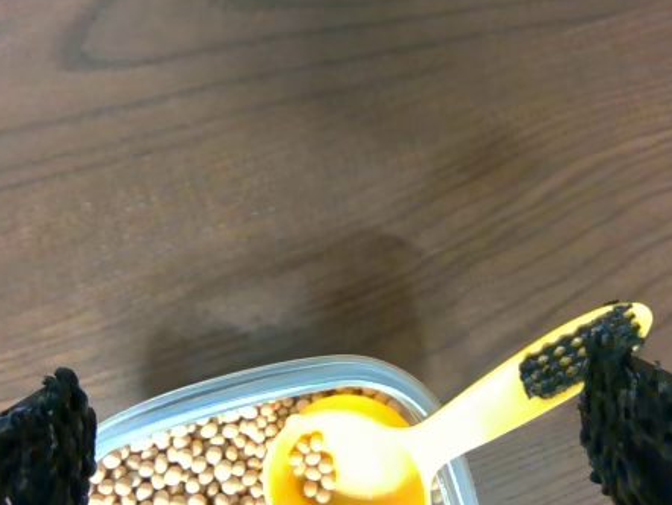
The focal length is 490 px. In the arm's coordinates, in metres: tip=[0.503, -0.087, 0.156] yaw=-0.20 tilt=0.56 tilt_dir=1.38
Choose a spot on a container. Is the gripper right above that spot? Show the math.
Container: pixel (295, 377)
Going straight down, the gripper lands at: (320, 355)
Error right in the picture ~ -0.010 m
Error up in the picture ~ -0.008 m
Picture right, in the arm's axes = (cos(yaw), sin(yaw)) = (cos(-0.20), sin(-0.20)) = (0.980, -0.199)
Picture up, in the arm's axes = (-sin(yaw), cos(yaw)) = (0.199, 0.980)
Move = error right * picture right + error up * picture up = -0.010 * (0.980, -0.199) + (-0.008) * (0.199, 0.980) = (-0.011, -0.006) m
New position = tip + move = (0.503, -0.087) + (-0.011, -0.006) = (0.492, -0.093) m
Length of the move = sqrt((-0.011)**2 + (-0.006)**2) = 0.013 m
Lined up (within 0.02 m)? 0.013 < 0.02, so yes
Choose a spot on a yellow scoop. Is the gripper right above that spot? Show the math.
Yellow scoop: pixel (389, 454)
Going straight down, the gripper lands at: (320, 355)
Error right in the picture ~ 0.025 m
Error up in the picture ~ -0.035 m
Picture right, in the arm's axes = (cos(yaw), sin(yaw)) = (cos(-0.20), sin(-0.20)) = (0.980, -0.199)
Picture up, in the arm's axes = (-sin(yaw), cos(yaw)) = (0.199, 0.980)
Move = error right * picture right + error up * picture up = 0.025 * (0.980, -0.199) + (-0.035) * (0.199, 0.980) = (0.018, -0.039) m
New position = tip + move = (0.503, -0.087) + (0.018, -0.039) = (0.521, -0.126) m
Length of the move = sqrt(0.018**2 + (-0.039)**2) = 0.043 m
Lined up (within 0.02 m)? 0.043 >= 0.02, so no
